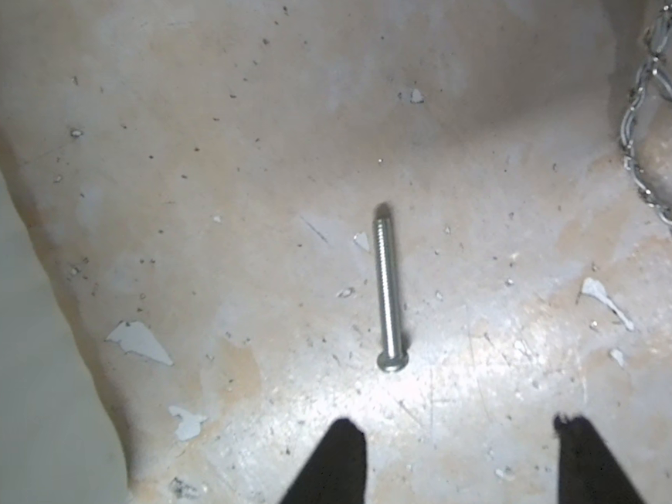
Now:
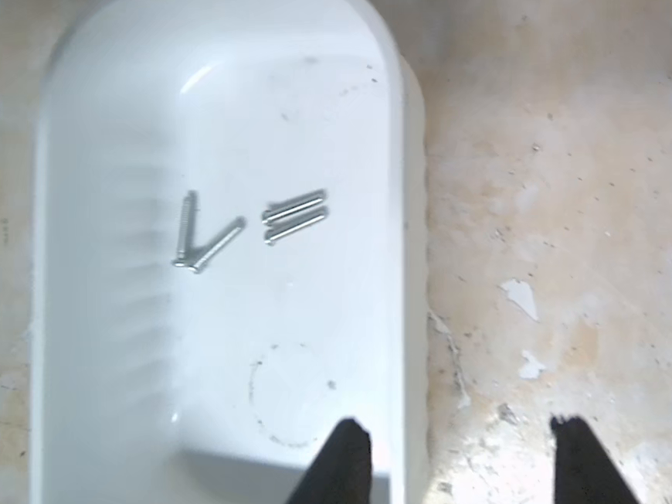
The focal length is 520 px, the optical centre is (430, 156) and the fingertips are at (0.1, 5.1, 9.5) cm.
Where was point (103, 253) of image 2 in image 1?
out of view
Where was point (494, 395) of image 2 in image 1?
[158, 473]
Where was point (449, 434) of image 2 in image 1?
out of view
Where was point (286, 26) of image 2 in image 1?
out of view
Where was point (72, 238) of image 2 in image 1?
out of view
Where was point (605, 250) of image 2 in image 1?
[223, 242]
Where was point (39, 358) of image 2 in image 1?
out of view
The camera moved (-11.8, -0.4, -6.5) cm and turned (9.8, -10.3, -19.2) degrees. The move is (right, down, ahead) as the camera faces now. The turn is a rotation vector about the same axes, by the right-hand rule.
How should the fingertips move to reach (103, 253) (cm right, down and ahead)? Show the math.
In image 1: out of view, so can't triangulate
Depth by eye ≈ 23.5 cm
Right of the camera ≈ -14.8 cm
Down from the camera ≈ 4.1 cm
From the fingertips = (right, down, depth) − fingertips = (-14.8, 4.1, 23.5) − (0.1, 5.1, 9.5) = (-14.9, -1.0, 14.0) cm
Would the fingertips close on that exact spot? no
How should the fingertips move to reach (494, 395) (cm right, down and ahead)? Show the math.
In image 1: (158, 473)
Lens distortion: small
With the camera's turn undone = (158, 473) rotated by (-9.8, 10.3, 19.2) degrees = (143, 471)
Parallax in x = 143 − 494 = -351 px
Pixels from centre = 143 − 430 = -287 px
Depth = (focal length × move right − pixels from centre × move ahead) / parallax = (520 × (-11.8) − (-287) × (-6.5)) / (-351) = (-6136 − 1865.5) / (-351) = -8001.5 / (-351) = 22.8 cm
Right of the camera ≈ 2.8 cm
Down from the camera ≈ 9.8 cm
From the fingertips = (right, down, depth) − fingertips = (2.8, 9.8, 22.8) − (0.1, 5.1, 9.5) = (2.7, 4.7, 13.3) cm
Would the fingertips close on that exact spot? no
